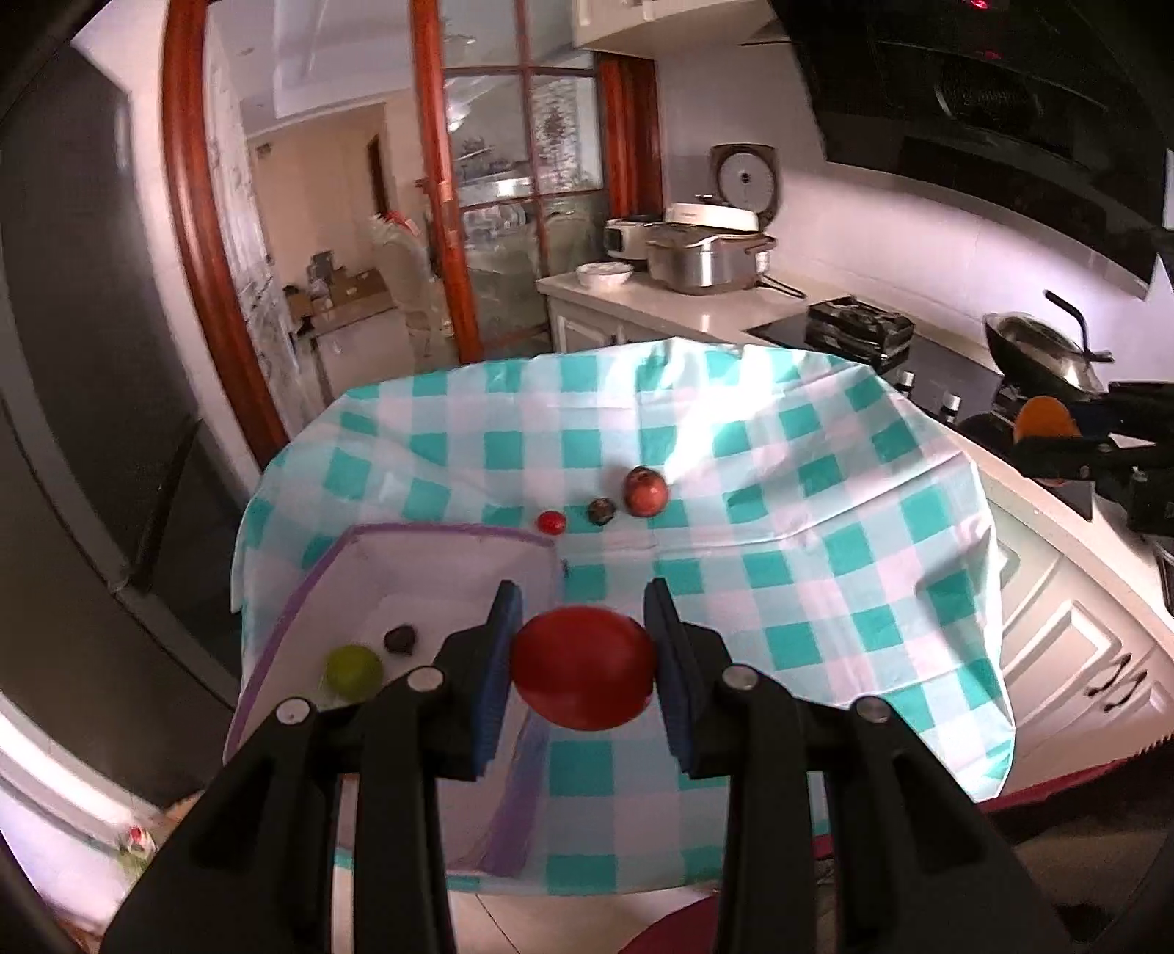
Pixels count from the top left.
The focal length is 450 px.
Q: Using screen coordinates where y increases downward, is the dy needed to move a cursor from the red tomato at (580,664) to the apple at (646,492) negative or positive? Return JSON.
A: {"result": "negative"}
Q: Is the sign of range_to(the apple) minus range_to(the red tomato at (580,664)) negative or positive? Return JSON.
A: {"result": "positive"}
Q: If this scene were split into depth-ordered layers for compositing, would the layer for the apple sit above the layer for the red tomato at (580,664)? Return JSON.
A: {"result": "no"}
